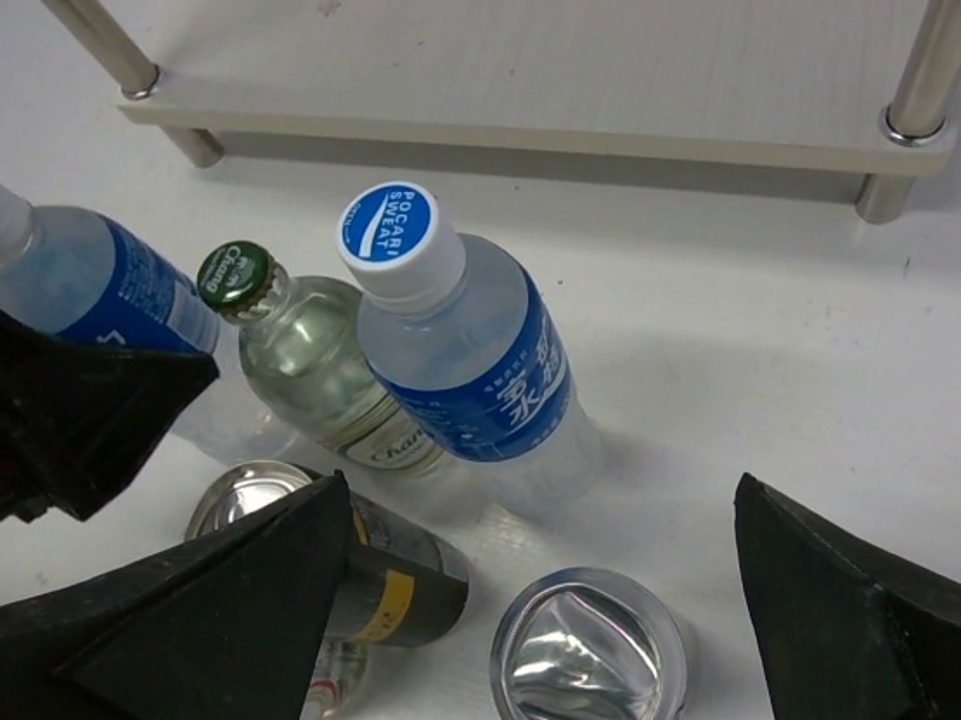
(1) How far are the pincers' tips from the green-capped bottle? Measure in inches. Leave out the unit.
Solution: 6.0
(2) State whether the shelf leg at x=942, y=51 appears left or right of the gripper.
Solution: right
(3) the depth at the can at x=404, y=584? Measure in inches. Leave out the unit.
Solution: 10.4
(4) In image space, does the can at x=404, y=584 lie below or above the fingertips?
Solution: below
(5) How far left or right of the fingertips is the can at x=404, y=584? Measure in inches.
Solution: 2.2 left
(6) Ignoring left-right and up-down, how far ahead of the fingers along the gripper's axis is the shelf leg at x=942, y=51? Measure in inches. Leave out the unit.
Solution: 8.5
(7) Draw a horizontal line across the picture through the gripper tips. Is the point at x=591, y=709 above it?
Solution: no
